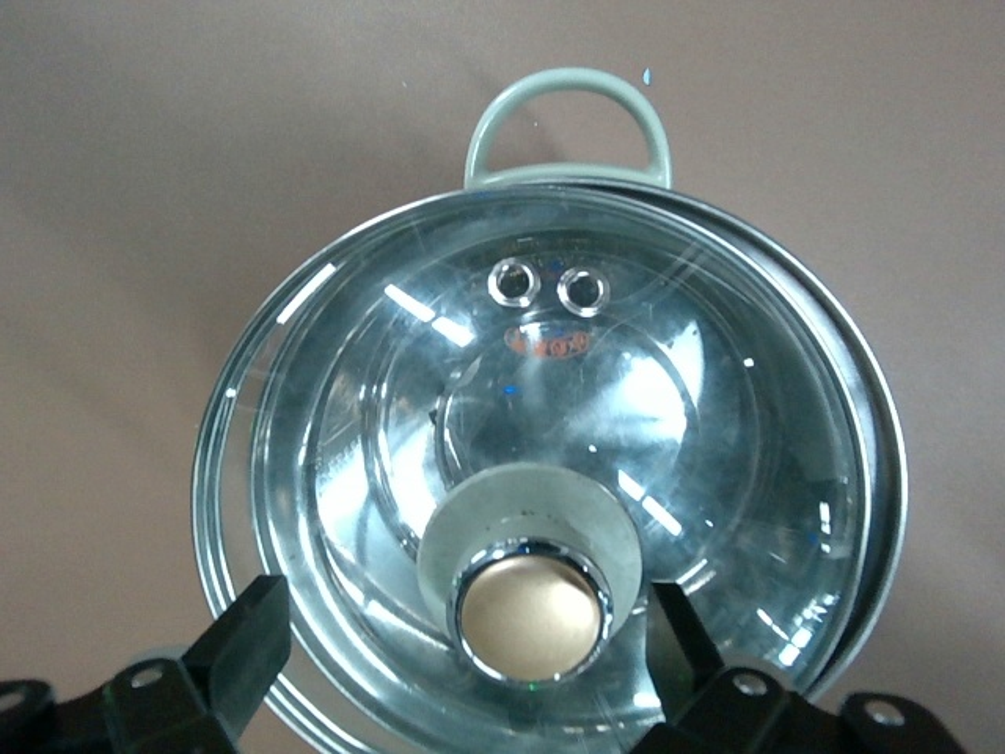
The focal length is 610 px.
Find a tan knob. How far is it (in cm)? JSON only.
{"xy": [531, 613], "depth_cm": 15.8}
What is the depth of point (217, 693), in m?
0.114
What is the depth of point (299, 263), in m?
0.347
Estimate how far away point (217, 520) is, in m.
0.220
